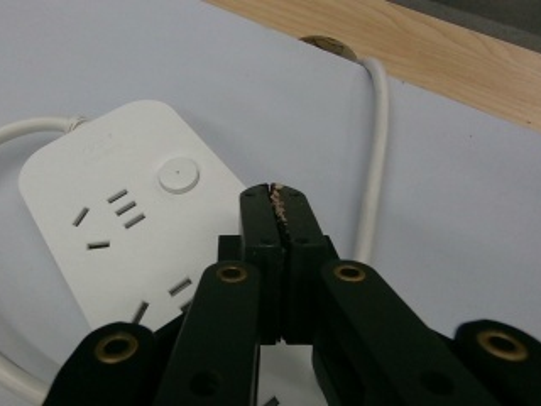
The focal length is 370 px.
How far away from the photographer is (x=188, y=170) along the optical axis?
0.13 meters

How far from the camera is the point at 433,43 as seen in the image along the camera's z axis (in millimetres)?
264

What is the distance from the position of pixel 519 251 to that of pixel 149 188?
0.16 meters

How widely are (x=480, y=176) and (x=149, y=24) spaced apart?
0.673ft

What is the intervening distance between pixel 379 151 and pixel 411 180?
0.02 metres

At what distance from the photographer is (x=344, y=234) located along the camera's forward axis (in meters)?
0.16

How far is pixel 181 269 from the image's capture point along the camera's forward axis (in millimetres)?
114

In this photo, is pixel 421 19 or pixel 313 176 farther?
pixel 421 19

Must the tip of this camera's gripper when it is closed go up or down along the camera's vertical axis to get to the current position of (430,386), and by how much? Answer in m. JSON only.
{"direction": "down", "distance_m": 0.018}

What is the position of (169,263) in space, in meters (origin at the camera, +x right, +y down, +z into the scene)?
(-0.032, 0.019, 0.115)

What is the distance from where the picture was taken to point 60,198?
4.96 inches

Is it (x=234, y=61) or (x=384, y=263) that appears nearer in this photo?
(x=384, y=263)

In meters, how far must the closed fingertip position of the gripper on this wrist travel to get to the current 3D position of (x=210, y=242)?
0.02

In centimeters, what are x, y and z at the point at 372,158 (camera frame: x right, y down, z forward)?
(4.7, -2.1, 17.6)

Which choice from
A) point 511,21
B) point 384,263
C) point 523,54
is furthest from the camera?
point 511,21

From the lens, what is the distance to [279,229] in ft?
0.28

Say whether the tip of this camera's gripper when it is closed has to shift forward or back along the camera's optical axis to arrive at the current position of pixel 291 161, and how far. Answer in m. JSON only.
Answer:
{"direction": "forward", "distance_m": 0.068}

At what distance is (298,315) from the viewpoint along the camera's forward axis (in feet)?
0.26

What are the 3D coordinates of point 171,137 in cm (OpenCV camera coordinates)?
(-3.9, -2.6, 14.2)

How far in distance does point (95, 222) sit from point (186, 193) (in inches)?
1.29

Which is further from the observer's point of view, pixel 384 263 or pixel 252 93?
pixel 252 93

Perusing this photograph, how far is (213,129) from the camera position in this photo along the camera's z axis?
0.19 meters

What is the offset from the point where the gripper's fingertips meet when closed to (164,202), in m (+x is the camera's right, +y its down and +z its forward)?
(-0.036, -0.007, 0.014)

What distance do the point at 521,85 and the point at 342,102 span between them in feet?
0.44

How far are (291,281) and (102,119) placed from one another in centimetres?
11.2

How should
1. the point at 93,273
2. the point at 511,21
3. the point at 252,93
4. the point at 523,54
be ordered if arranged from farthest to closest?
the point at 511,21 → the point at 523,54 → the point at 252,93 → the point at 93,273

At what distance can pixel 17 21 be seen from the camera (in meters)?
0.21
